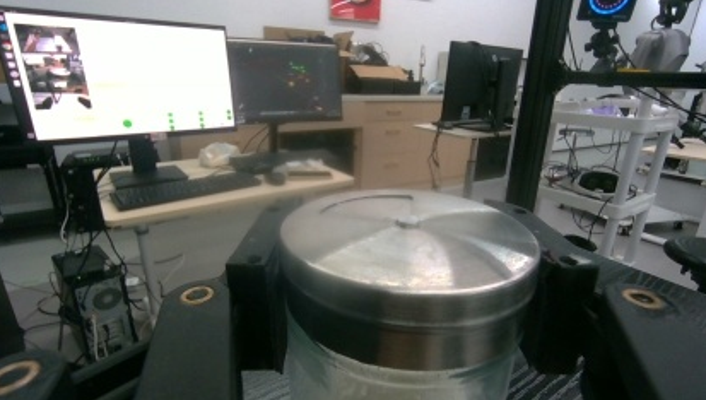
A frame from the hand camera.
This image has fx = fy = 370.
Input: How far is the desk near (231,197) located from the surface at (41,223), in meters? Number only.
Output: 1.94
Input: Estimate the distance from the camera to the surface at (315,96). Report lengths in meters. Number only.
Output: 1.55
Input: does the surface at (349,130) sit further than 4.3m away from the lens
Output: Nope.
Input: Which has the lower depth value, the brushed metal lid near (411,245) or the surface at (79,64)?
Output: brushed metal lid near (411,245)
